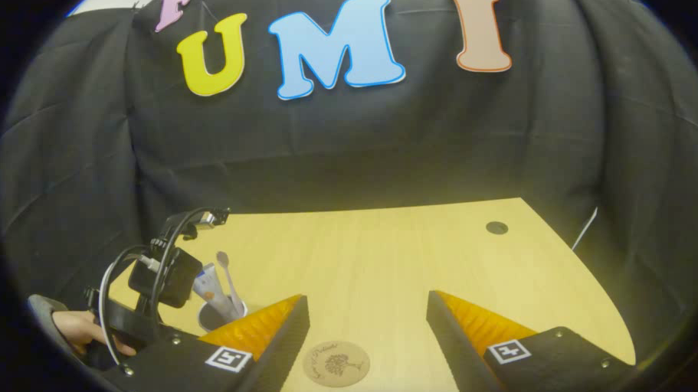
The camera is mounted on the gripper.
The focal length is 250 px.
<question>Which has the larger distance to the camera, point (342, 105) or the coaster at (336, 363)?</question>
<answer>Point (342, 105).</answer>
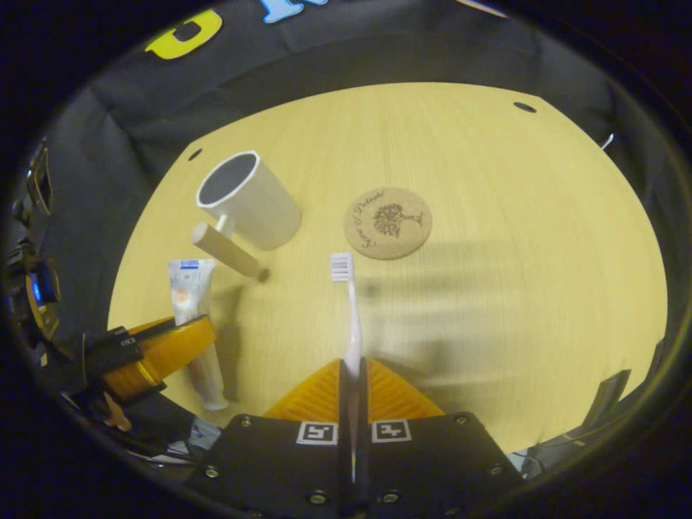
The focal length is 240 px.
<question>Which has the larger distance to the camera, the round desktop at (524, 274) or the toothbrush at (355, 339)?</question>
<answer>The round desktop.</answer>
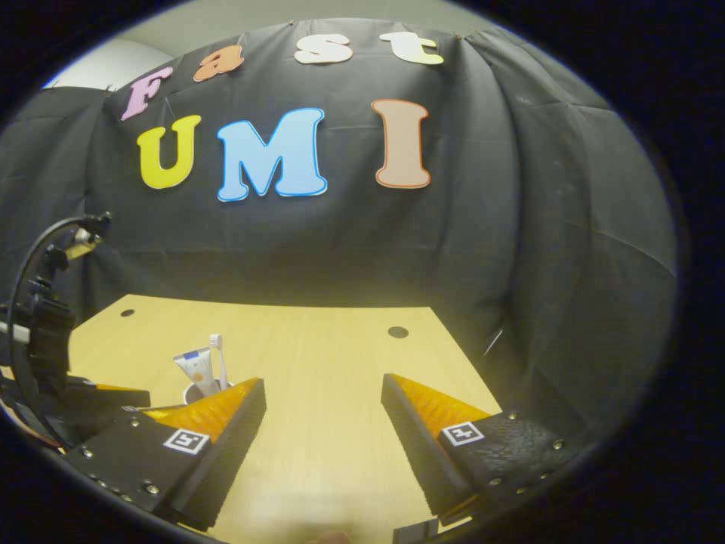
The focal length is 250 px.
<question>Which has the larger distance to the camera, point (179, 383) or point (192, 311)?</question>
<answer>Point (192, 311).</answer>
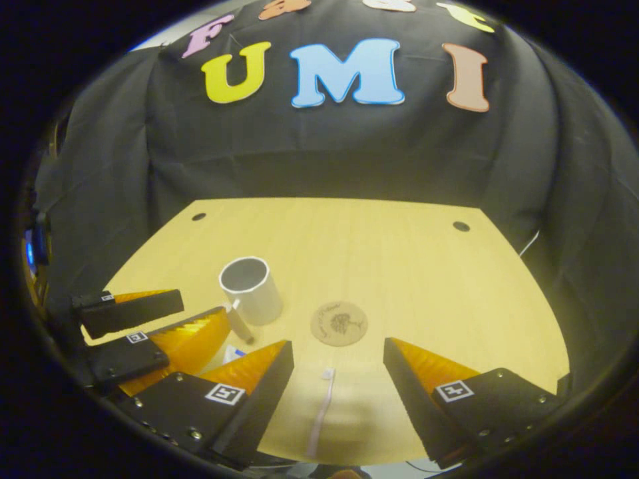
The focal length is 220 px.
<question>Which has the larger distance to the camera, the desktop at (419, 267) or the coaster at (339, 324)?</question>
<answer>The desktop.</answer>
